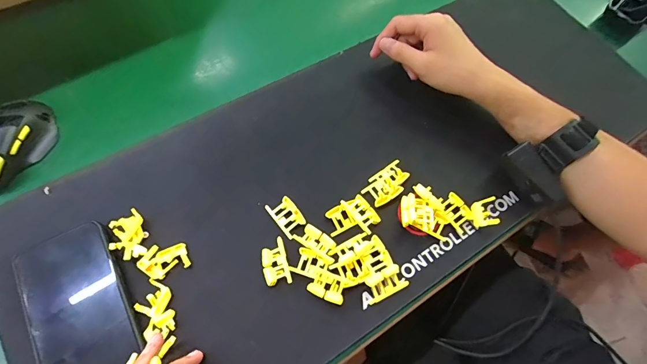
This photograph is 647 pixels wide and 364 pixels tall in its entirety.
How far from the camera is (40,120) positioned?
0.400 meters

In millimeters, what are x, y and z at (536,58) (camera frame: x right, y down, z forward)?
(356, -206, 584)

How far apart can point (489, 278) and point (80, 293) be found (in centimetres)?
49.7

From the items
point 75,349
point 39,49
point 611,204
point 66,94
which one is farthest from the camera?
point 39,49

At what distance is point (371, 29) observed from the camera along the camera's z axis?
137.7cm

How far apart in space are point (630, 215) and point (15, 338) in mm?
590

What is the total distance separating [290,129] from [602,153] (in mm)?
334

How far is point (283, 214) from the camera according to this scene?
36.8cm

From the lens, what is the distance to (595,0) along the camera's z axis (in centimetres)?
59.9

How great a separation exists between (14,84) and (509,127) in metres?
0.808

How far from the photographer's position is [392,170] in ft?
1.302

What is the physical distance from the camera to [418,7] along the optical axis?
1.116m

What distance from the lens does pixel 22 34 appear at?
589 mm

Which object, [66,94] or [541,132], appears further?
[66,94]

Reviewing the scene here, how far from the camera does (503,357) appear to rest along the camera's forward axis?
0.418 meters

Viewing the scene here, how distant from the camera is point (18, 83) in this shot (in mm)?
629

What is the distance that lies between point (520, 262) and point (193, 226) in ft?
3.816

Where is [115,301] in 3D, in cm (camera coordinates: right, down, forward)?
(-19.1, 11.0, 32.2)

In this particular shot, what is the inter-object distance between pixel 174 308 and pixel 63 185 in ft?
0.591

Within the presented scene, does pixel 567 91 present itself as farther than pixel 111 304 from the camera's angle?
Yes

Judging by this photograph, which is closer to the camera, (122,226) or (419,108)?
(122,226)

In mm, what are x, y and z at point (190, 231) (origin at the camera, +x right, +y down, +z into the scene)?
(-135, 51, 356)

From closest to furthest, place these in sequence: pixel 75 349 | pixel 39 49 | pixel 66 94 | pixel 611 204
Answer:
pixel 75 349 → pixel 611 204 → pixel 66 94 → pixel 39 49
